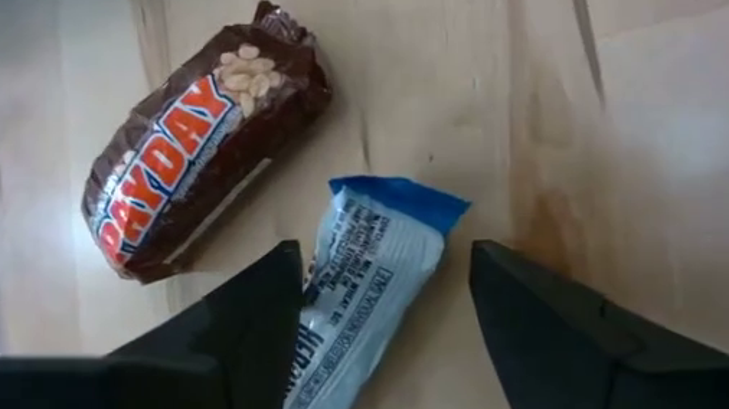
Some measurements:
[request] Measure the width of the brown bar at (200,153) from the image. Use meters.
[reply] 0.033 meters
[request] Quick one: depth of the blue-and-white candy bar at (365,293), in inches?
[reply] 3.9 inches
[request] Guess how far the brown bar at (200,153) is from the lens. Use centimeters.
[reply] 11.4 centimeters
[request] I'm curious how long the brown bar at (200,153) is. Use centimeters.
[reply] 8.0 centimeters
